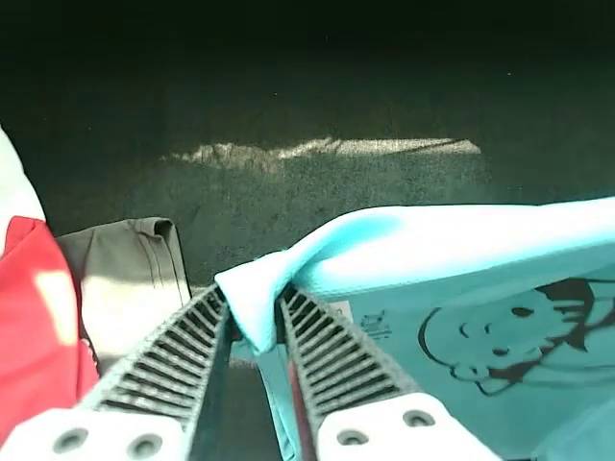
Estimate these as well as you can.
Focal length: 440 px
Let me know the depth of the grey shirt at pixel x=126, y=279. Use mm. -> The estimated depth of the grey shirt at pixel x=126, y=279 from the camera is 310 mm.
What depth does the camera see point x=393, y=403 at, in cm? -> From the viewpoint of this photo, point x=393, y=403 is 7.9 cm away.
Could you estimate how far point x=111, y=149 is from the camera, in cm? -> From where the picture was taken, point x=111, y=149 is about 35.3 cm away.
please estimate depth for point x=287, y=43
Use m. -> Point x=287, y=43 lies at roughly 0.369 m from the camera.
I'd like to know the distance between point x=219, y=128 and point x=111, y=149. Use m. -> The vector from point x=219, y=128 to point x=111, y=149 has a length of 0.088 m.
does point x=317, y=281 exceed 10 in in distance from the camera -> Nope
